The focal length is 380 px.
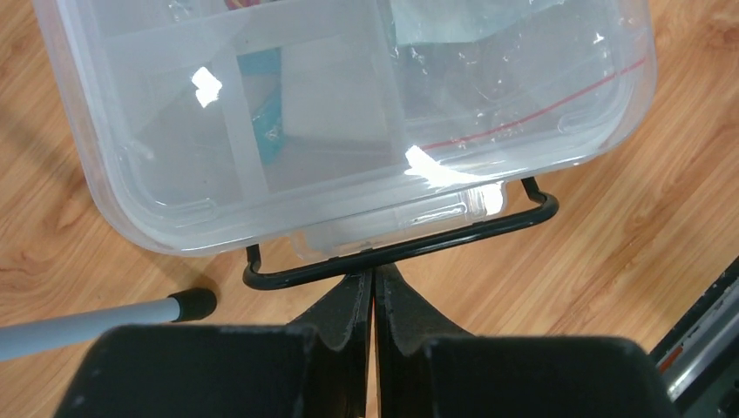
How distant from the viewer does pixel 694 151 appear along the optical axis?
0.258m

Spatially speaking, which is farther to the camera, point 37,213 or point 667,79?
point 667,79

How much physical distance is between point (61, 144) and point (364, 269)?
0.230m

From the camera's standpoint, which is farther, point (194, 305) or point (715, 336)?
point (715, 336)

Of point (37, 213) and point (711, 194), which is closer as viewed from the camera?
point (37, 213)

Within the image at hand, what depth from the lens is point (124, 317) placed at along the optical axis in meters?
0.188

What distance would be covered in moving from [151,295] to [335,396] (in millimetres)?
241

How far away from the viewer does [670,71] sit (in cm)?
25.2

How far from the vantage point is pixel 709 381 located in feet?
0.883

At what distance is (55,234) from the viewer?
0.233 m

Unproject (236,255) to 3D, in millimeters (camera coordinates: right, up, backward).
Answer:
(-90, -27, -242)

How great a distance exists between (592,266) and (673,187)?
7.9 centimetres

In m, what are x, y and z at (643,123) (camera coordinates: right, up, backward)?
(0.182, 0.061, -0.254)

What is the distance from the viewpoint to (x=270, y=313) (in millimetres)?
246

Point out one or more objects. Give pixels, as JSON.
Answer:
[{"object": "black wire handle", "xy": [410, 248]}, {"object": "clear bag", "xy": [488, 97]}, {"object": "clear lid", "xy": [166, 174]}]

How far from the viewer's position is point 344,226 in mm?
126

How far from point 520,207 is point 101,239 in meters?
0.271

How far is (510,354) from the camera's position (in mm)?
33
